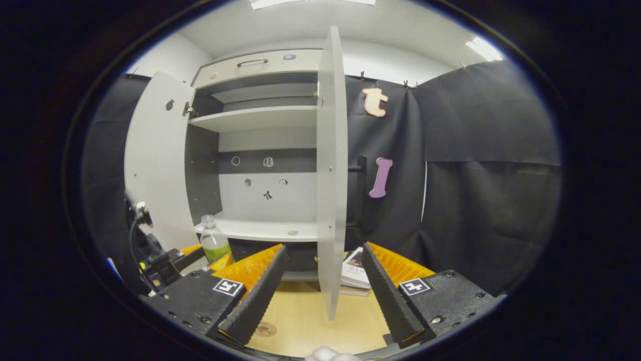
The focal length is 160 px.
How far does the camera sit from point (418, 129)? about 96.8 centimetres
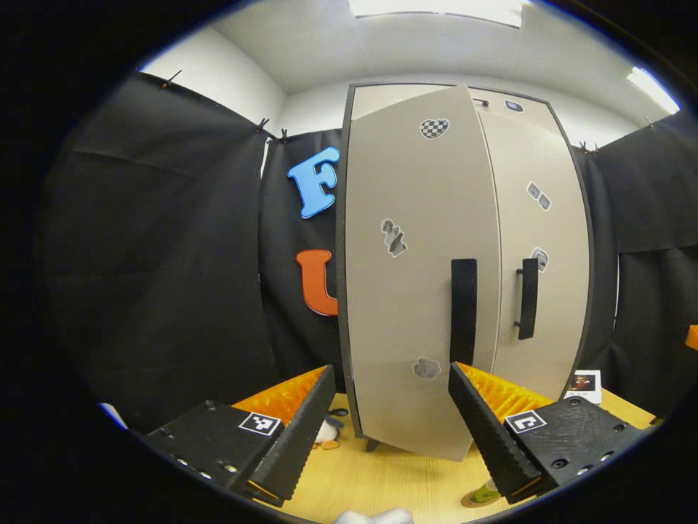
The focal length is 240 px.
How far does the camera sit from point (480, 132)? about 25.1 centimetres
